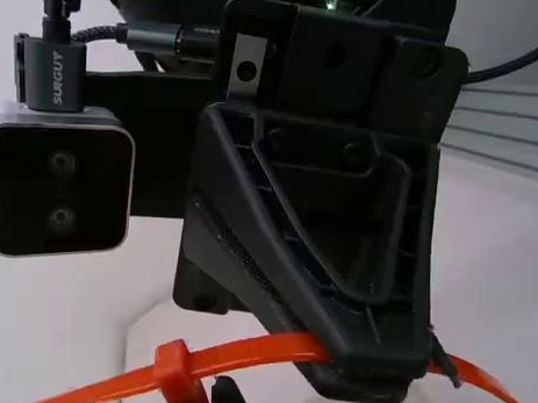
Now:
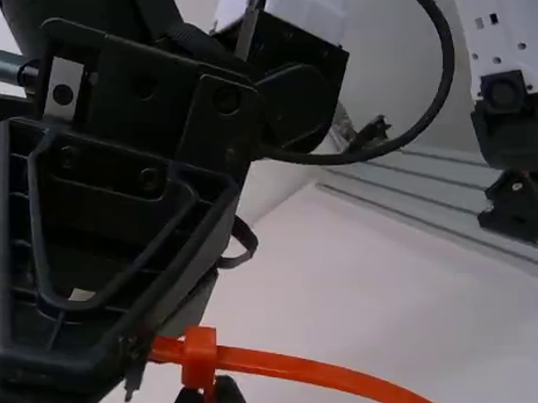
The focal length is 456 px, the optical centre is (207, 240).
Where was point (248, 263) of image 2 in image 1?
hidden
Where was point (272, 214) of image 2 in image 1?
hidden
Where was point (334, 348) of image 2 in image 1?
hidden
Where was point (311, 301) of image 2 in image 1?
hidden
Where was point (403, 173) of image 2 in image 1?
[480, 113]
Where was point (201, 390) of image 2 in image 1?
on the gripper
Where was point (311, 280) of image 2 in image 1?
hidden
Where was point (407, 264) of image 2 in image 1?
[484, 205]
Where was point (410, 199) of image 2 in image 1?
[488, 139]
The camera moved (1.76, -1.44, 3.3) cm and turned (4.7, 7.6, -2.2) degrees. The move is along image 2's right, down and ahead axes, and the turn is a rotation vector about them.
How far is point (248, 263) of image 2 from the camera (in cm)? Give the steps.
In image 1: hidden, so can't triangulate
Depth by eye: about 81.2 cm
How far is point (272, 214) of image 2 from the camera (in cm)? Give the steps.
In image 1: hidden, so can't triangulate
Depth by eye: about 91.3 cm
